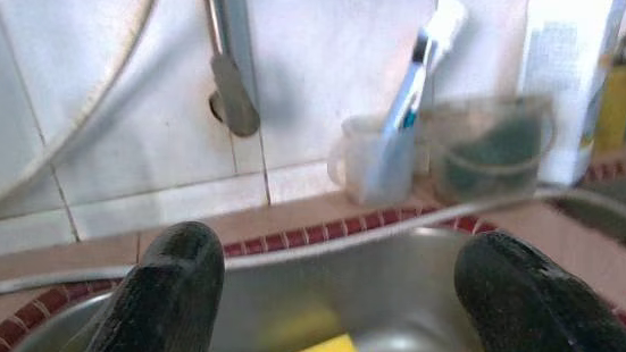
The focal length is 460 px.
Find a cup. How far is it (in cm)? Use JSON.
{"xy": [370, 164], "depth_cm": 43.6}
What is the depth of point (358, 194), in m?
0.458
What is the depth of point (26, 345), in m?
0.331
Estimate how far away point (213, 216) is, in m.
0.469
